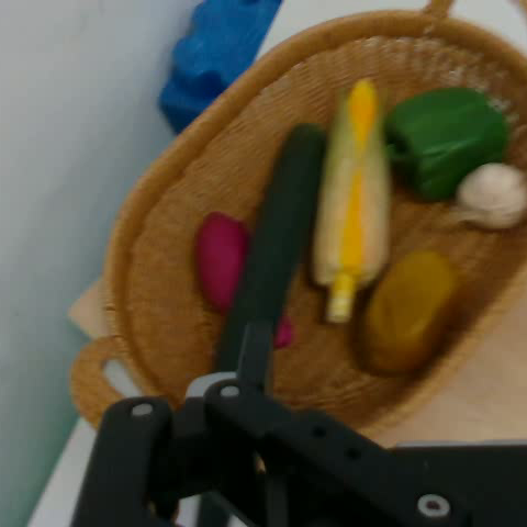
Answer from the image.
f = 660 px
Would you say the corn cob is wider than 3 cm? Write 1 for yes and 0 for no.
=> 1
Measure the straight-line distance from the long dark cucumber @ (276,240) to the corn cob @ (352,210). Round it.
=> About 6 cm
distance the garlic bulb @ (491,194) and the green pepper @ (445,138)
Round it.
=> About 5 cm
